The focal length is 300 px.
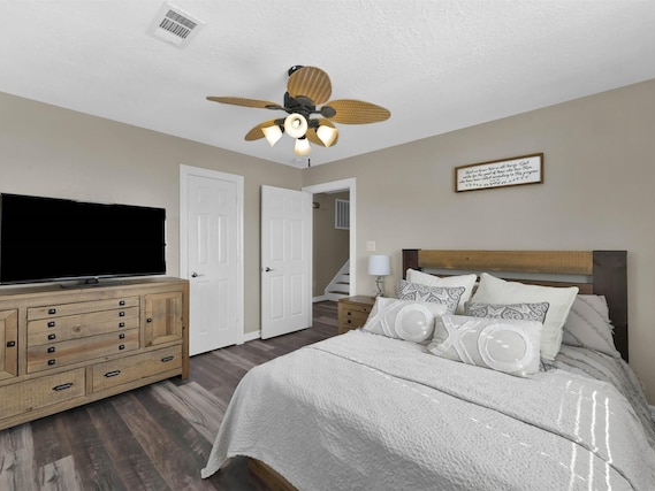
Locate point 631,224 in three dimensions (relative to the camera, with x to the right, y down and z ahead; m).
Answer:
(2.24, -0.15, 2.21)

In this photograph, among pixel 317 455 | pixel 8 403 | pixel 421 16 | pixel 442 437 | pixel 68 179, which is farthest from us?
pixel 68 179

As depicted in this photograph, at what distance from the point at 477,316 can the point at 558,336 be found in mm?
466

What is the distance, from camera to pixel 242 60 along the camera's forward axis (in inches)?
76.1

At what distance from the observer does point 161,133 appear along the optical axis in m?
3.23

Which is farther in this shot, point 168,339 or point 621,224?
point 168,339

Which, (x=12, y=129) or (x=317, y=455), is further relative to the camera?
(x=12, y=129)

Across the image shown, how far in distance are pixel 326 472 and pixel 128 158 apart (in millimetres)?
3207

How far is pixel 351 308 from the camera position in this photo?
11.0ft

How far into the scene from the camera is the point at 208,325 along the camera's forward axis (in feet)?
11.8

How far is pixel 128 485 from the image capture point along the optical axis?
1631mm

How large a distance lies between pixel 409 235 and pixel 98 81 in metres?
3.08

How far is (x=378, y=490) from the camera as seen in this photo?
109 cm

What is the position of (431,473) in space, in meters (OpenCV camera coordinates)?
(0.34, 0.76, 1.00)

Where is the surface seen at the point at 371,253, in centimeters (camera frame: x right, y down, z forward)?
(55, 10, 378)

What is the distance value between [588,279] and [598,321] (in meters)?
0.45

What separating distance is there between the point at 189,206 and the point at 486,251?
3.16 meters

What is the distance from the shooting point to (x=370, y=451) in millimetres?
1151

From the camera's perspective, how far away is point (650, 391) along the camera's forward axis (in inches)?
85.3

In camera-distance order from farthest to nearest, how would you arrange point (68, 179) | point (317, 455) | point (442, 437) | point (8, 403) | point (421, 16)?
point (68, 179)
point (8, 403)
point (421, 16)
point (317, 455)
point (442, 437)

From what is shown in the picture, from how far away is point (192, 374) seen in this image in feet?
9.90

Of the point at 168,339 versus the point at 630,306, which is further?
the point at 168,339

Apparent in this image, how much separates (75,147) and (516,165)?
395cm
